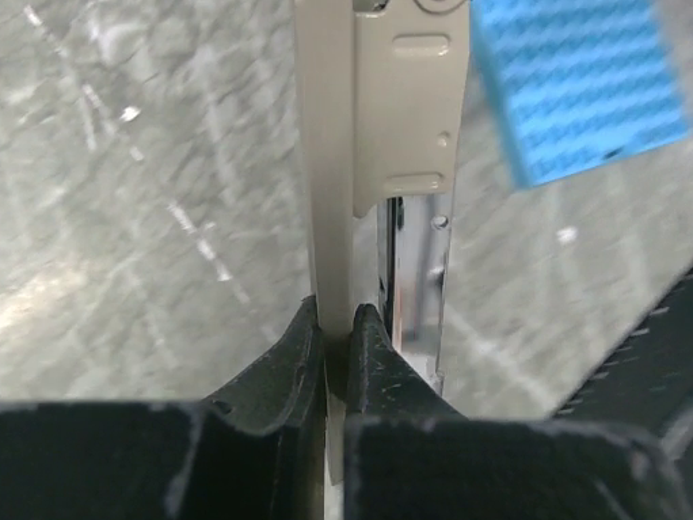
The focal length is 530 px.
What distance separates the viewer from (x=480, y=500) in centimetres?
3.1

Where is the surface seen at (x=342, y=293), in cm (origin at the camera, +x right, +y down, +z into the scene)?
(-0.1, 0.7, 11.8)

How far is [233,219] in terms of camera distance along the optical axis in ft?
0.829

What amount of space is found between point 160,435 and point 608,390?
0.326m

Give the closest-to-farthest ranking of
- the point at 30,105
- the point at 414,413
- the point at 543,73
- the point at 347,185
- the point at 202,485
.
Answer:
the point at 202,485, the point at 414,413, the point at 347,185, the point at 30,105, the point at 543,73

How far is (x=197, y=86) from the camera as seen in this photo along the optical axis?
0.252 meters

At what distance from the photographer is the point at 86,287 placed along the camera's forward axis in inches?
9.13

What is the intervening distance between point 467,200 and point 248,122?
123 mm

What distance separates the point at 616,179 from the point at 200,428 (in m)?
0.347

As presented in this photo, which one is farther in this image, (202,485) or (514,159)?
(514,159)

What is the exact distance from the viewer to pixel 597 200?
31.9cm

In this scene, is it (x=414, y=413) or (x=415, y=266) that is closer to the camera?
(x=414, y=413)

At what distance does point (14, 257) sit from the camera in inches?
8.84

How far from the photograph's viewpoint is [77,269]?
0.760 ft

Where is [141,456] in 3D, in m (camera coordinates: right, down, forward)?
(-0.012, 0.012, 0.033)

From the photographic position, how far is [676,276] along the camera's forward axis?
333 mm

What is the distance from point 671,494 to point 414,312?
0.109 metres

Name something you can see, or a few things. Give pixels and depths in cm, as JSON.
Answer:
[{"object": "table", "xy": [99, 193], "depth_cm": 23.6}, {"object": "stapler", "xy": [330, 125], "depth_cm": 10.0}]
